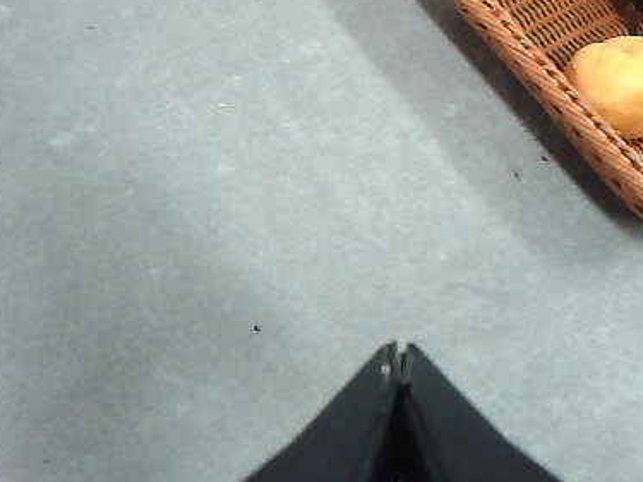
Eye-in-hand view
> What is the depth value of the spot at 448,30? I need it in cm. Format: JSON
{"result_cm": 55}
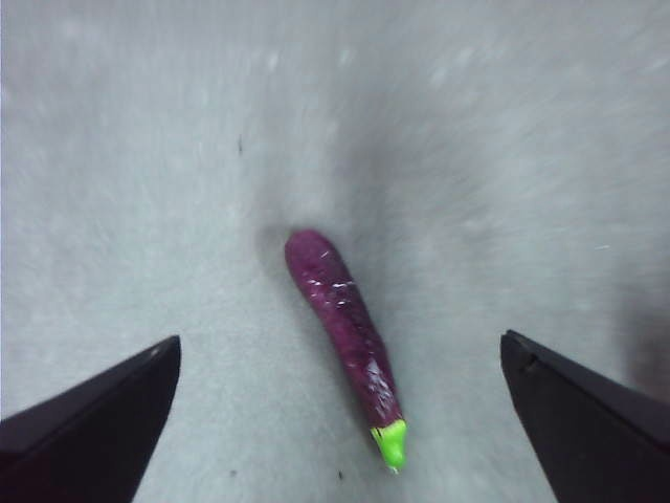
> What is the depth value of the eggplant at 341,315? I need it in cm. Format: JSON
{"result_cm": 32}
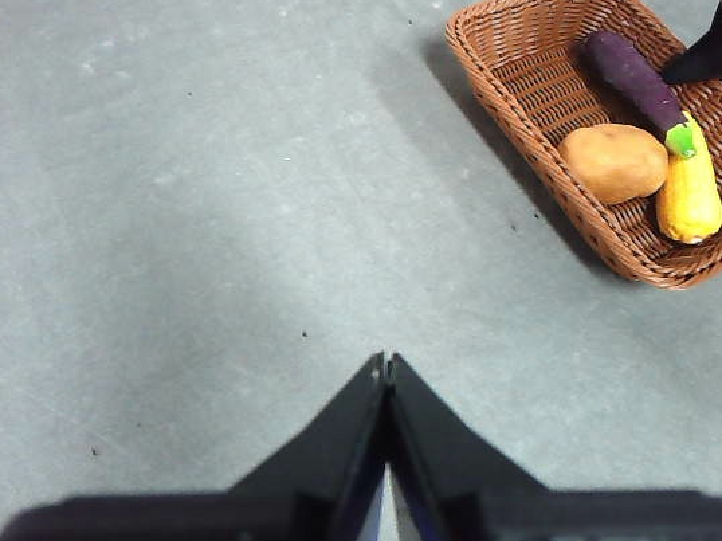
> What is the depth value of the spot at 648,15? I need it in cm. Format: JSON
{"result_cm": 54}
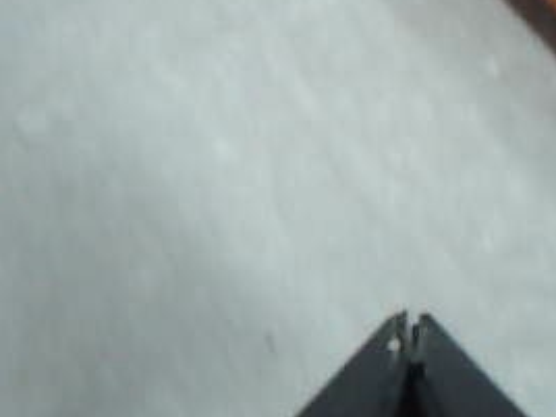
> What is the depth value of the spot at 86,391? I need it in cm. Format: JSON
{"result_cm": 43}
